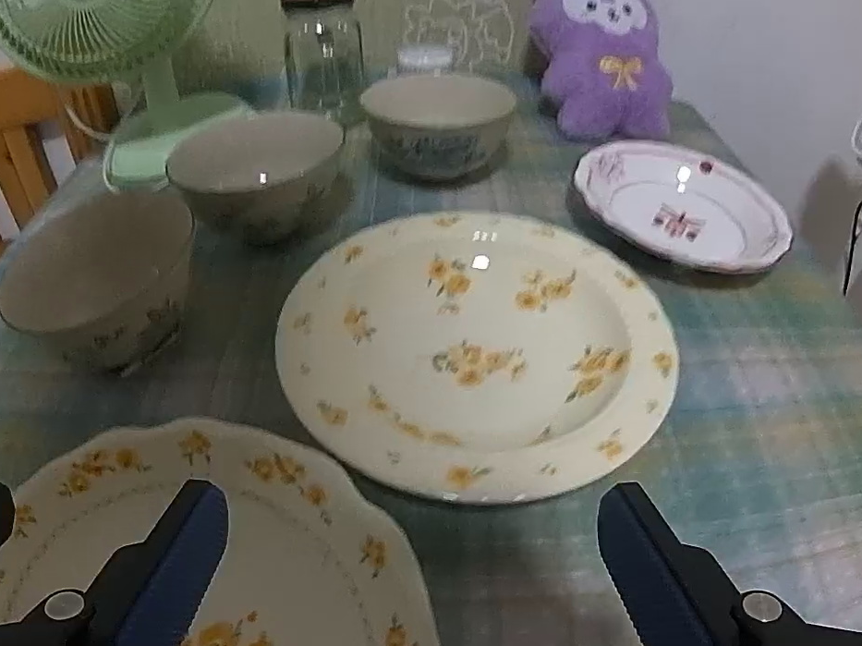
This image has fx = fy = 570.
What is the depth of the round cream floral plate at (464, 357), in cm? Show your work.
True span ≈ 20.2 cm
Edge pixels: (276, 358), (677, 358)
Span in the image = 677 − 276 = 401 px
Depth = focal length × true span ÷ span in the image = 570 × 20.2 ÷ 401 = 28.7 cm
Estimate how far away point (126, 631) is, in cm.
6.7
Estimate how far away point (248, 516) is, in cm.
23.6
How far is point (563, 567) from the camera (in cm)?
22.8
